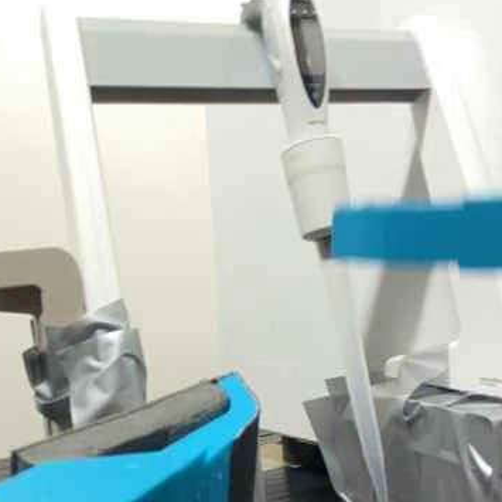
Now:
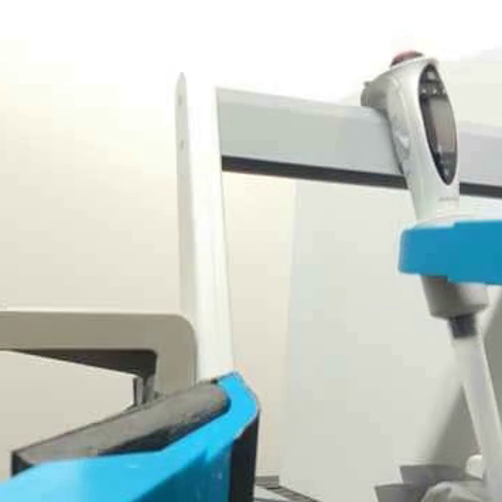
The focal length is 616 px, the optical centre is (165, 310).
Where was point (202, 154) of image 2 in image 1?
[69, 87]
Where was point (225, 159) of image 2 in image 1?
[94, 89]
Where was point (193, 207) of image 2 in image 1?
[65, 140]
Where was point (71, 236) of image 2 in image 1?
[0, 206]
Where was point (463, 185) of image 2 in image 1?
[341, 97]
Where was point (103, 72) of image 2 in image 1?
[9, 33]
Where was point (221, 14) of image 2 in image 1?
out of view
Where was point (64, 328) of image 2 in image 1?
out of view
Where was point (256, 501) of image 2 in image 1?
hidden
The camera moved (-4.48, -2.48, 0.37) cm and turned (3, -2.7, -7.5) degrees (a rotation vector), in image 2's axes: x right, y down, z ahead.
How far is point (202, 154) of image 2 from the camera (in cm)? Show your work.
Same point in image 1: (69, 87)
Lens distortion: small
With the camera's turn undone = (69, 87) rotated by (-3, 2.7, 7.5) degrees = (127, 115)
Parallax in x = 127 - 202 = -75 px
Pixels from centre = 127 - 165 = -38 px
Depth = (focal length × move right - pixels from centre × move ahead) / parallax = (616 × (-4.48) - (-38) × 0.37) / (-75) = (-2759.68 - (-14.06)) / (-75) = -2745.62 / (-75) = 36.6 cm
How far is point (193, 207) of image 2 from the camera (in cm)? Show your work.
Same point in image 1: (65, 140)
Lens distortion: small
With the camera's turn undone = (65, 140) rotated by (-3, 2.7, 7.5) degrees = (116, 166)
Parallax in x = 116 - 193 = -77 px
Pixels from centre = 116 - 165 = -49 px
Depth = (focal length × move right - pixels from centre × move ahead) / parallax = (616 × (-4.48) - (-49) × 0.37) / (-77) = (-2759.68 - (-18.13)) / (-77) = -2741.55 / (-77) = 35.6 cm
